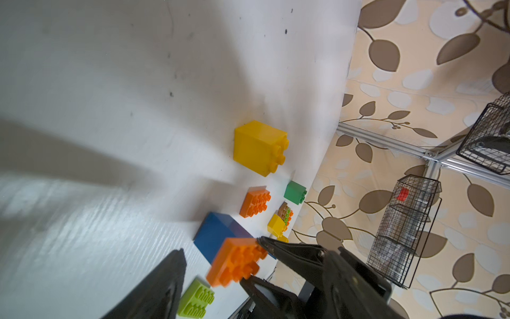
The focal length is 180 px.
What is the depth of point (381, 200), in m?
0.79
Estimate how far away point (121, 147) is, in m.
0.09
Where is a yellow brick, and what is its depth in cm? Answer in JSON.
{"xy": [261, 143], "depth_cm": 14.6}
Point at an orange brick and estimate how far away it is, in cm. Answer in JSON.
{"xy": [234, 265], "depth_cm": 14.9}
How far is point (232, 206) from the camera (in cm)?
21.3
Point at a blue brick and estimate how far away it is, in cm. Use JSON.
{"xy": [220, 227], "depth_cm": 16.6}
